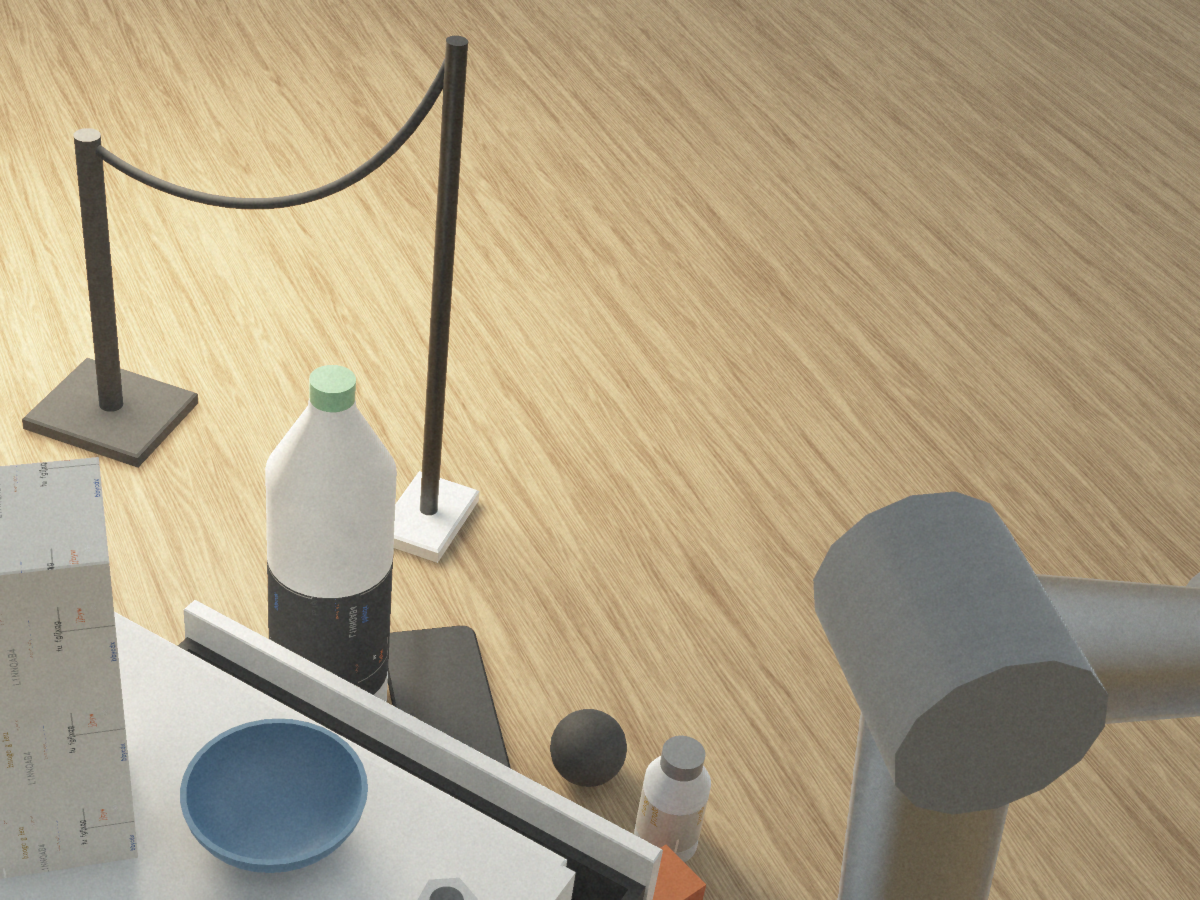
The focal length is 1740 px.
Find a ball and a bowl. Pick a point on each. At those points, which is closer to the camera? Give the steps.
Ball: at (588, 747), depth ≈ 125.6 cm
Bowl: at (273, 794), depth ≈ 87.7 cm
Depths: 87.7 < 125.6
Closer: bowl
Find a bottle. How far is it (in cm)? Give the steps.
Location: (332, 536)
Opposite edges: (267, 529), (393, 534)
Apparent size = √((393 − 267)² + (534 − 529)²) = 126 px
True size ≈ 8.5 cm
Depth = focal length × true size / apparent size = 1740 × 8.5 / 126 = 117.4 cm
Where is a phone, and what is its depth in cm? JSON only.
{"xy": [446, 686], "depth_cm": 134.2}
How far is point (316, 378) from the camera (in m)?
1.129
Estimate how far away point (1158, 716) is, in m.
0.682
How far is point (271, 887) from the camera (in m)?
0.840
